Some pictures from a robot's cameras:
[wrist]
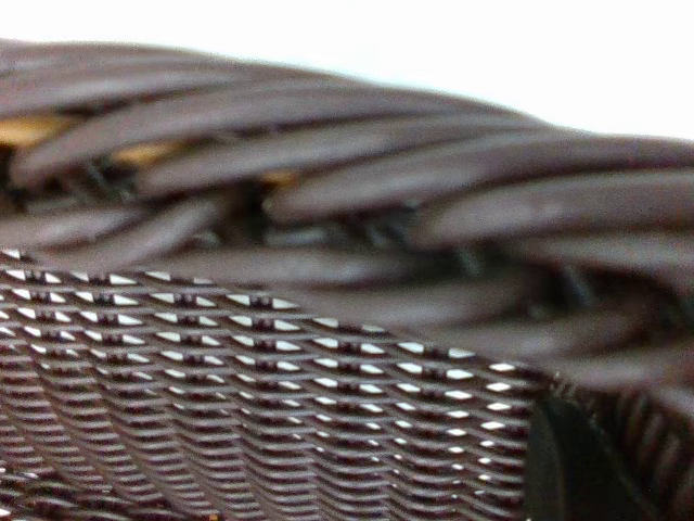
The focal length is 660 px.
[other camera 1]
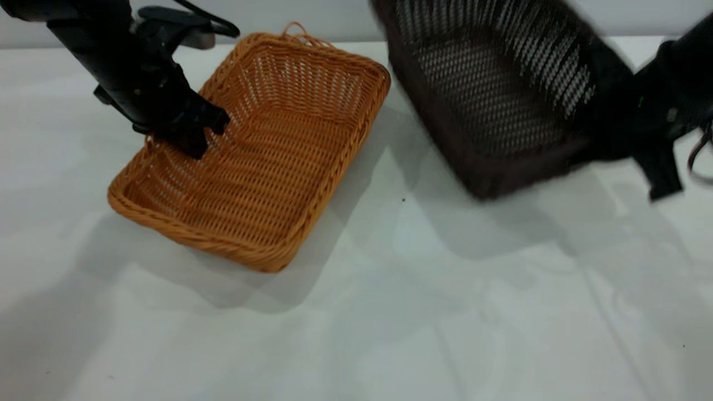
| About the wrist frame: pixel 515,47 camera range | 186mm |
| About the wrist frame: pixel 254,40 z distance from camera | 221mm |
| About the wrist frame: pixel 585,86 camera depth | 184mm |
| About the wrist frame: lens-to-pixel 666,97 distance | 177mm |
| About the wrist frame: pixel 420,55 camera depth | 198mm |
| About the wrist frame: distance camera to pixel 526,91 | 190mm |
